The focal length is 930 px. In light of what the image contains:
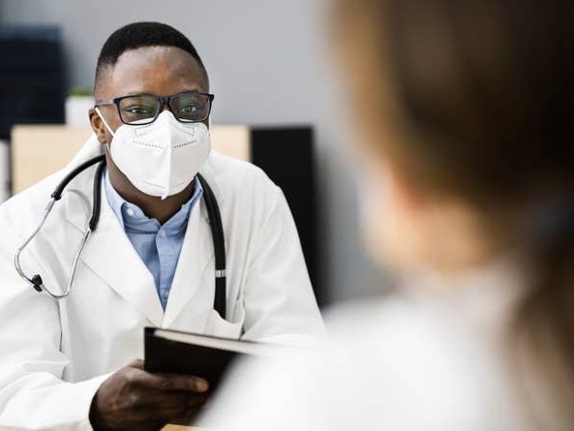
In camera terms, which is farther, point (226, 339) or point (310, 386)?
point (226, 339)

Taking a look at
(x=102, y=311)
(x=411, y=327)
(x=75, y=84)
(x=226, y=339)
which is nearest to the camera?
(x=411, y=327)

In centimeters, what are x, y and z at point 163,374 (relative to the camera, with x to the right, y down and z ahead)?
(-16, 20, 117)

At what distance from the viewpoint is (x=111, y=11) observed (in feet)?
11.6

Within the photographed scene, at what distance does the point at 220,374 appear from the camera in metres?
1.07

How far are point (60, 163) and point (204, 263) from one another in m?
1.69

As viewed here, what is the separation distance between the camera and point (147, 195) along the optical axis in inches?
65.1

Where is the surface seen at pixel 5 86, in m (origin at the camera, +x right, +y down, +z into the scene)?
(-1.06, -0.48, 3.49)

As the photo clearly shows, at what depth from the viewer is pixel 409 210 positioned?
57 centimetres

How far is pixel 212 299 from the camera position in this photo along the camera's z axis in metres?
1.60

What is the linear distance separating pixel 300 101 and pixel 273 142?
23cm

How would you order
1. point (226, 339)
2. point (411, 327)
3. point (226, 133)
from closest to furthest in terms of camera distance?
point (411, 327) < point (226, 339) < point (226, 133)

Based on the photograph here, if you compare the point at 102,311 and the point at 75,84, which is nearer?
the point at 102,311

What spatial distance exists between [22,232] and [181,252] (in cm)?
27

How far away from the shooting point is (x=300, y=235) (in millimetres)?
3009

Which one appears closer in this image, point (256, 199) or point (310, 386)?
point (310, 386)

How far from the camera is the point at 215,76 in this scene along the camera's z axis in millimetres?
3286

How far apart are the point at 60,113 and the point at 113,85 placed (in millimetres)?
2189

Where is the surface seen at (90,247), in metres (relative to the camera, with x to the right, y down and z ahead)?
(-0.33, 0.05, 1.57)

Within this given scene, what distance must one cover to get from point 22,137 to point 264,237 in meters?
1.79

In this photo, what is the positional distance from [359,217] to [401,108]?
2.50 m

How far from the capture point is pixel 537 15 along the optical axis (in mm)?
501

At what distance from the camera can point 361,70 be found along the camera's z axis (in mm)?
554
